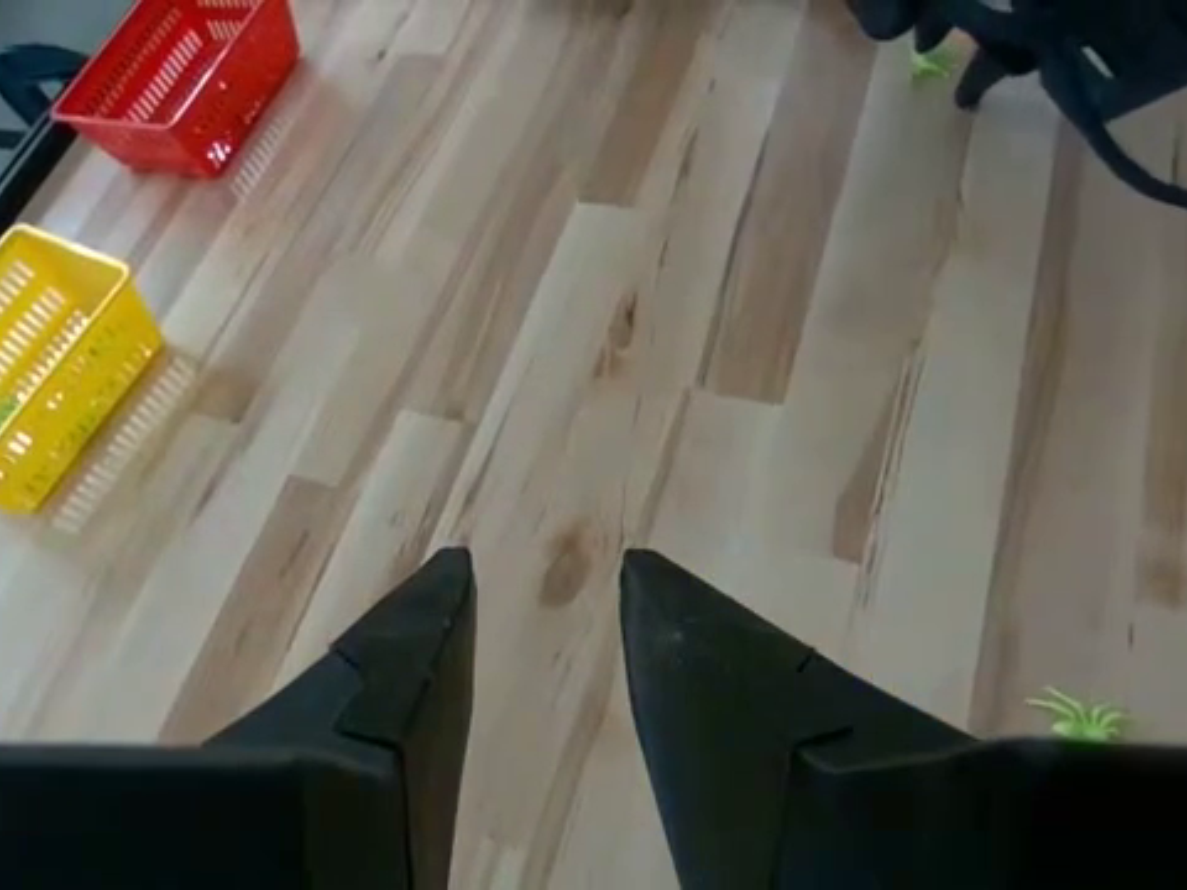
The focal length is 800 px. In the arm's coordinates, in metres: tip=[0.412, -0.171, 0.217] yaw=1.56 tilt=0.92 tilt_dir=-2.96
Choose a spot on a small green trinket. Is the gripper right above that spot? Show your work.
Small green trinket: at (1079, 718)
Going straight down, the gripper lands at: (665, 807)
Offset right in the image ≈ 0.142 m
Offset up in the image ≈ 0.021 m
Image right, in the arm's axes = (cos(yaw), sin(yaw)) = (cos(1.56), sin(1.56)) = (0.011, 1.000)
Image up, in the arm's axes = (-sin(yaw), cos(yaw)) = (-1.000, 0.011)
Move = offset right × image right + offset up × image up = 0.142 × (0.011, 1.000) + 0.021 × (-1.000, 0.011) = (-0.019, 0.142) m
Target = tip + move = (0.412, -0.171) + (-0.019, 0.142) = (0.393, -0.029) m
Distance to move = √((-0.019)² + 0.142²) = 0.143 m
Lined up (within 0.02 m)? 0.143 ≥ 0.02, so no
